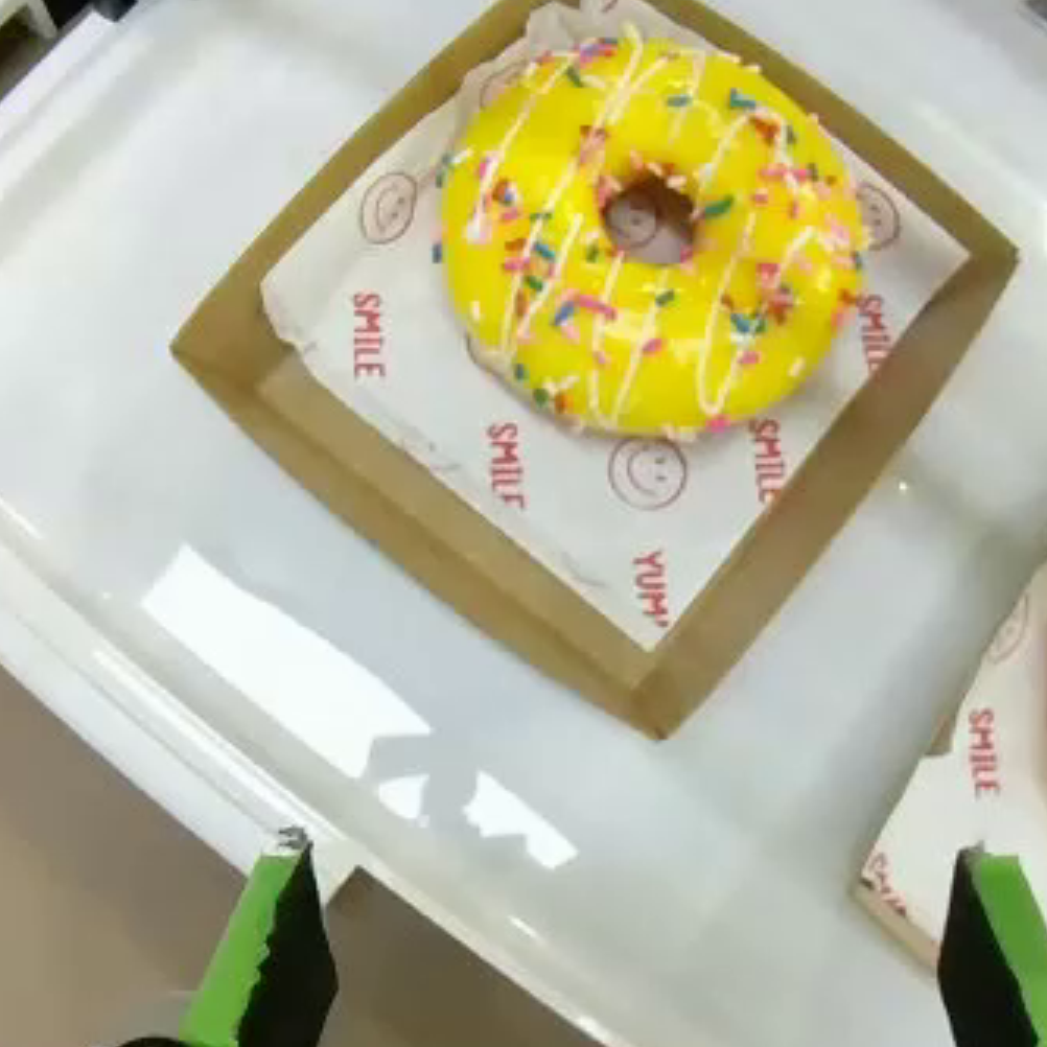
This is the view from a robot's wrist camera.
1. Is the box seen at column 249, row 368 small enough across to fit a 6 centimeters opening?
No
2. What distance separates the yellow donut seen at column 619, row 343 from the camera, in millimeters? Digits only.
230
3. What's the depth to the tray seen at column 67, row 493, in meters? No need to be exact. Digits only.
0.24
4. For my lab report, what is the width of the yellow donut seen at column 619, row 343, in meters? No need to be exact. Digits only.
0.09
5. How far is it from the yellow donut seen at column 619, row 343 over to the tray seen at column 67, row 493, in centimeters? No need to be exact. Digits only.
13
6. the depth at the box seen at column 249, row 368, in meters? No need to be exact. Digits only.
0.24
